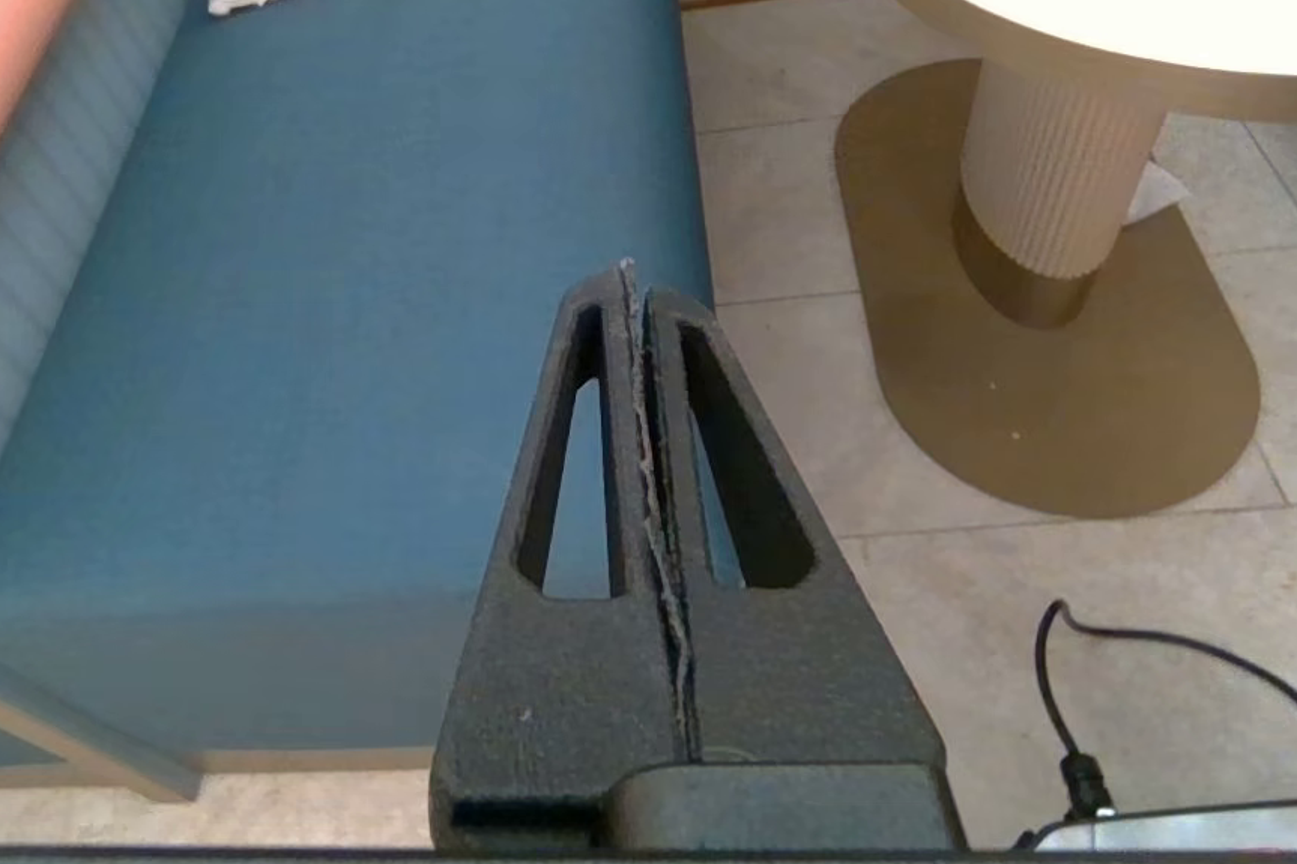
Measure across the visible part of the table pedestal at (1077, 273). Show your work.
Physical span ≈ 40.7 cm
Endpoints: (874, 348), (1188, 233)
Span in the image = √((1188 - 874)² + (348 - 233)²) = 334 px
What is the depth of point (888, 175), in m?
1.296
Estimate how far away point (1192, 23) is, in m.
0.362
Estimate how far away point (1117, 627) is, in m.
0.920
